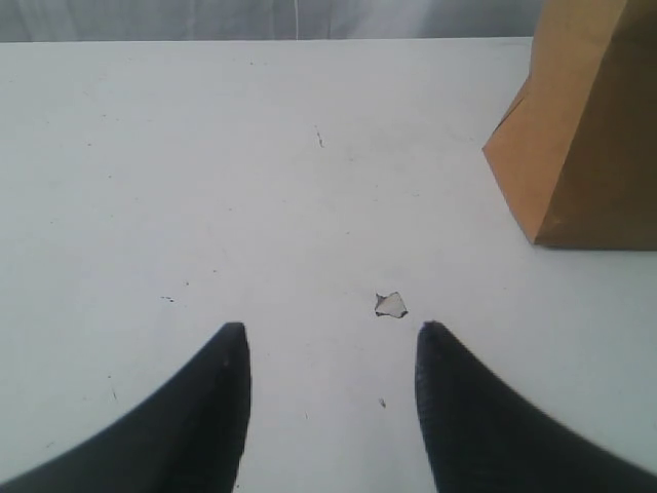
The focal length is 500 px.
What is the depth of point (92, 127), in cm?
50.9
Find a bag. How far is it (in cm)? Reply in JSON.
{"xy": [589, 135], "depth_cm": 34.1}
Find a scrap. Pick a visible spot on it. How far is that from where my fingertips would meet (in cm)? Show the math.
Where the fingertips would meet: pixel (333, 358), depth ≈ 12.0 cm
Scrap: pixel (390, 304), depth ≈ 34.2 cm
Forward = object depth − fingertip depth = 34.2 − 12.0 = 22.2 cm
Right of the fingertips ≈ 4.2 cm
Down from the fingertips ≈ 2.3 cm
Total distance = √(forward² + right² + down²) = √(22.2² + 4.2² + 2.3²) = 22.7 cm
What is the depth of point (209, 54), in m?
0.654
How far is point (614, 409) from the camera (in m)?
0.287
